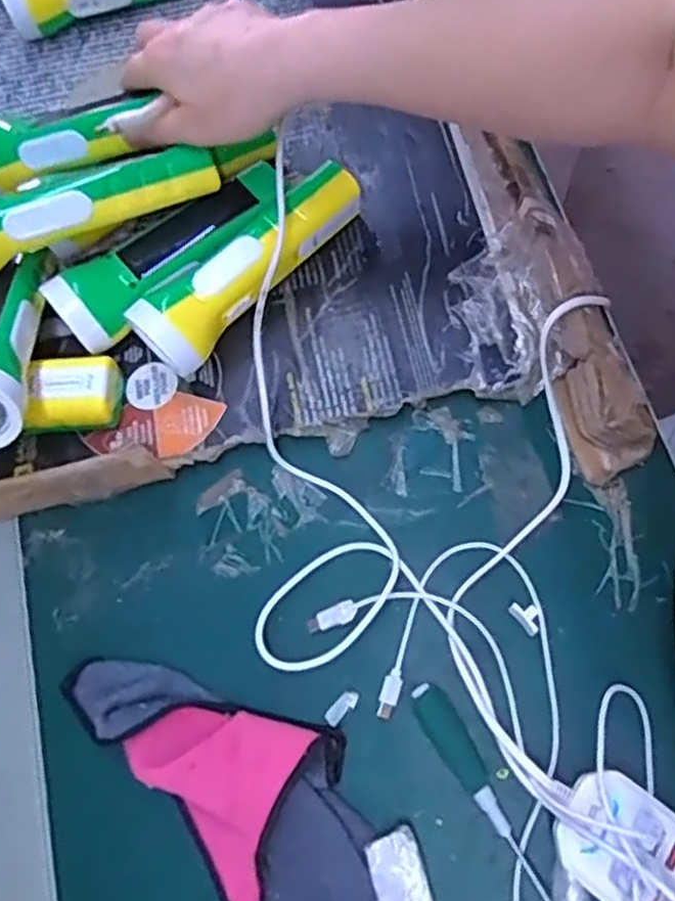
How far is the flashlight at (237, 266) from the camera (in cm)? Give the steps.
Edge pixels: (152, 352), (341, 166)
Real size: about 16.9 cm
Size in the image = sqrt((341 - 152)^2 + (352 - 166)^2) = 265 px
Focal length: about 740 px
Distance from the camera = focal length * real size / size in the image = 740 * 16.9 / 265 = 47.2 cm
